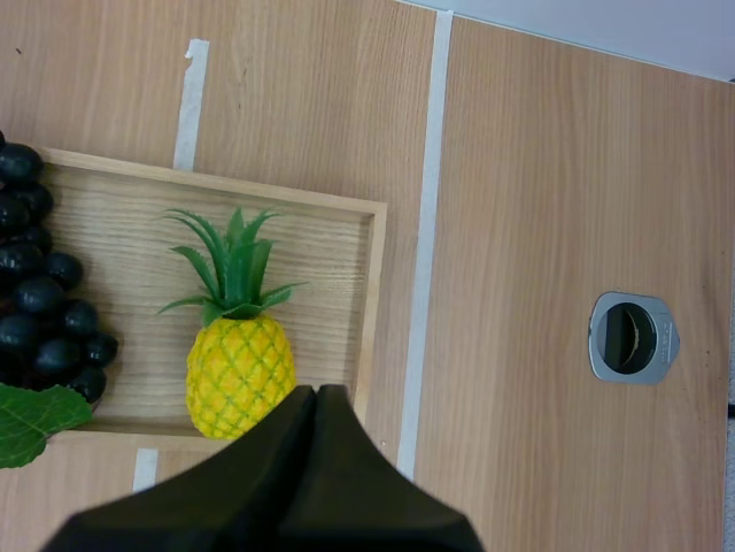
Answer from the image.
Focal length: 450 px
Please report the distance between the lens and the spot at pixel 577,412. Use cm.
It's 33.2 centimetres away.
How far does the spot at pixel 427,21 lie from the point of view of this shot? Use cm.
About 31.8 centimetres.
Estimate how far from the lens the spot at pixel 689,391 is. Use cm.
The depth is 35.4 centimetres.
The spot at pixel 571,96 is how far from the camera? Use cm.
Estimated at 34.0 centimetres.
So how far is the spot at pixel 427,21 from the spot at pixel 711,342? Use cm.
33.8 centimetres or so.
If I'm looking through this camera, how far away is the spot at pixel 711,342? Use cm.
Somewhere near 36.0 centimetres.
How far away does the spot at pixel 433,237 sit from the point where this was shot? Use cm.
Maybe 31.4 centimetres.
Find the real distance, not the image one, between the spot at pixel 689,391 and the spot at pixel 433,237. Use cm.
~24.6 centimetres
